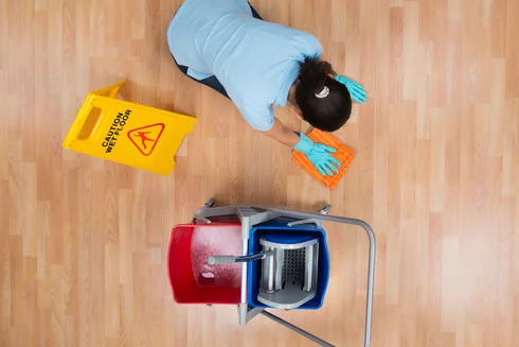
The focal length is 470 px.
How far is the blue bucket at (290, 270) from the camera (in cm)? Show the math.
Edge pixels: (285, 220), (285, 309)
Physical size: about 31.9 cm
Size in pixels = 309 - 220 = 89 px
Depth = focal length * physical size / size in pixels = 470 * 31.9 / 89 = 168.5 cm
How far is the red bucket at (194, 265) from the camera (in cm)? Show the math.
Edge pixels: (204, 223), (204, 303)
Physical size: about 31.5 cm
Size in pixels = 303 - 223 = 80 px
Depth = focal length * physical size / size in pixels = 470 * 31.5 / 80 = 185.1 cm
